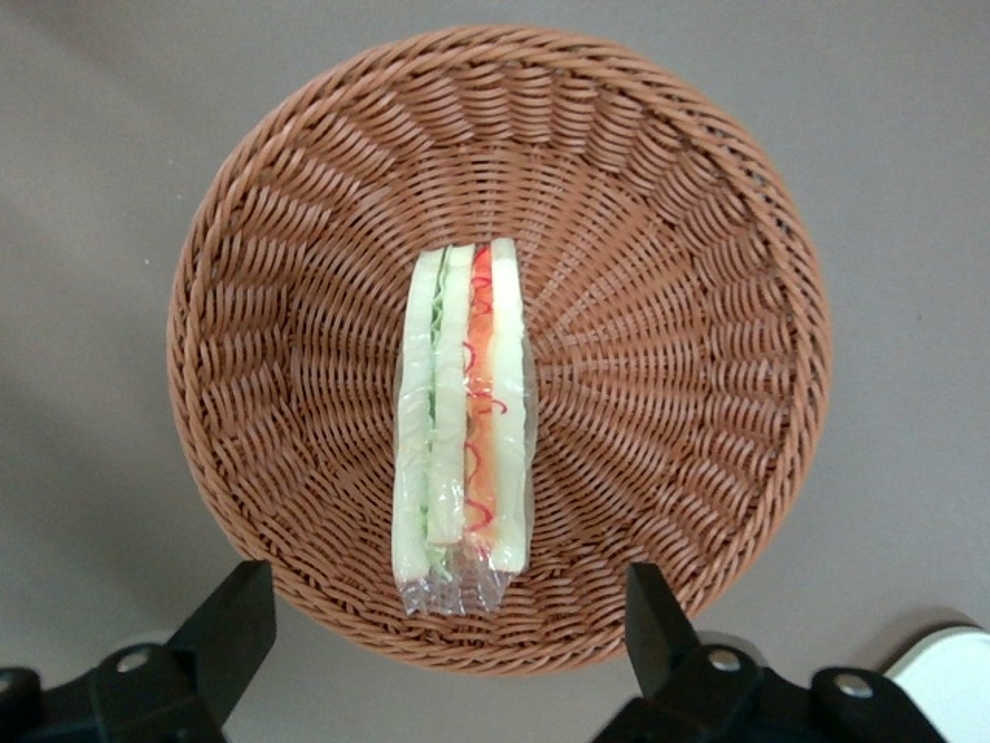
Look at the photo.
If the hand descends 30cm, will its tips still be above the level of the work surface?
no
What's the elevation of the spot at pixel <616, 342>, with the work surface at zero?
1.7cm
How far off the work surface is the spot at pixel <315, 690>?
0.0cm
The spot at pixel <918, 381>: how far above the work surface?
0.0cm
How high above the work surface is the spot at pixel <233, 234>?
4.6cm
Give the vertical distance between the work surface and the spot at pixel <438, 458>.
10.4cm
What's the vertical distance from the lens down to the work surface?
31.2cm
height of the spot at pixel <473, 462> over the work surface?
10.5cm
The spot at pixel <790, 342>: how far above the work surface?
5.2cm
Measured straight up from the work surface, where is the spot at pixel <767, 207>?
5.8cm
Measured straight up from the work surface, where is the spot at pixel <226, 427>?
4.3cm
